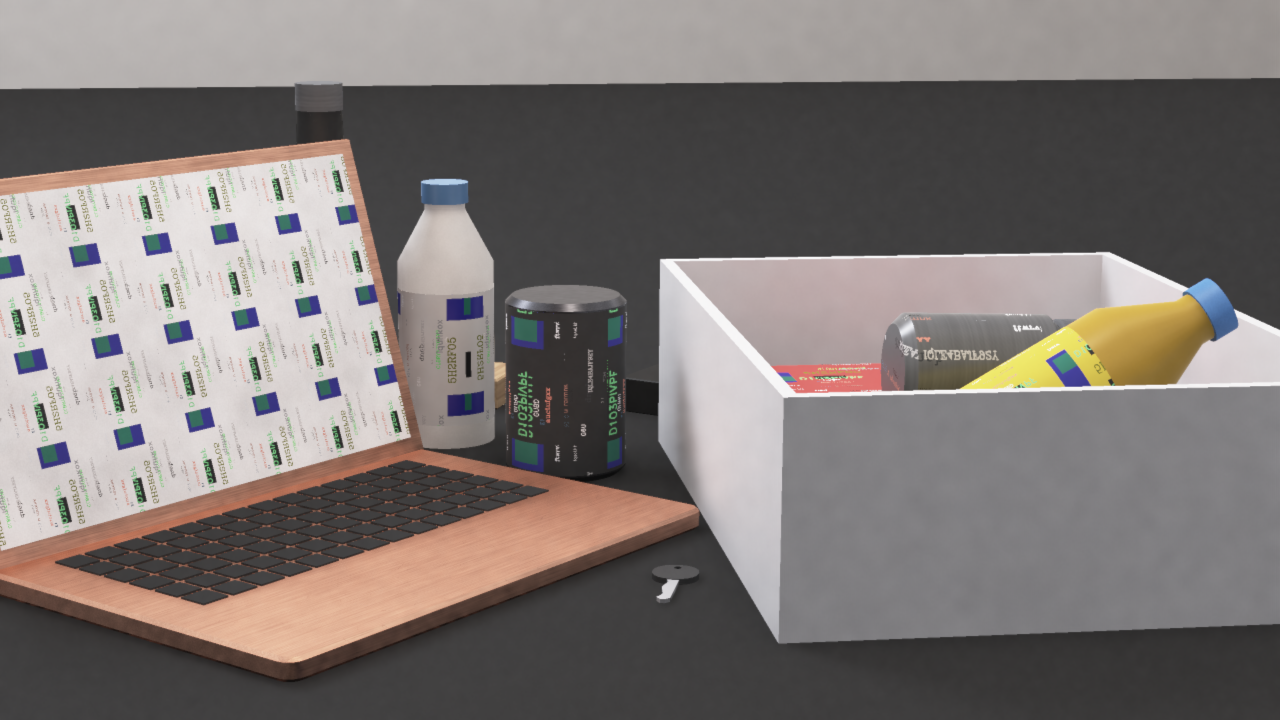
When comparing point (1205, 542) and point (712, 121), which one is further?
point (712, 121)

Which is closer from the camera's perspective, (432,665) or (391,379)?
(432,665)

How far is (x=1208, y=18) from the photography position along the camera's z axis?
4.414m

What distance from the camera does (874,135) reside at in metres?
3.305

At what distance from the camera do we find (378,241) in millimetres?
2244

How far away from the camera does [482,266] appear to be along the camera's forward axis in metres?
1.385

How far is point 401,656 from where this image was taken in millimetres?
1013

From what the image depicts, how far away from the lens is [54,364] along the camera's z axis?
1.146m

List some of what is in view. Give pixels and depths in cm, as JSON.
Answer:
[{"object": "bottle", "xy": [448, 321], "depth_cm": 138.0}, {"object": "key", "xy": [673, 579], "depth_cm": 112.1}]

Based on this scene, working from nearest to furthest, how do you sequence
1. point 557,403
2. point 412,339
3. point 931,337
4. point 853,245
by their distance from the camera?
point 931,337 → point 557,403 → point 412,339 → point 853,245

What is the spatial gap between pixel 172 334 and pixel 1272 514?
59.4cm

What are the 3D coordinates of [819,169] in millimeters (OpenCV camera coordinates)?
(237, -252, 2878)

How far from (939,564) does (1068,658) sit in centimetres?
7.4

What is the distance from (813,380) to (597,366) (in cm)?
13.1

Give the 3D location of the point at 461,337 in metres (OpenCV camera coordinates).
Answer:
(-0.114, -0.014, 1.384)

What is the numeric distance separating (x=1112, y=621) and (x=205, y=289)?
535 mm

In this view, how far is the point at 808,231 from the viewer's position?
7.655 ft

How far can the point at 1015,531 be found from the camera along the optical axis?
3.407 feet
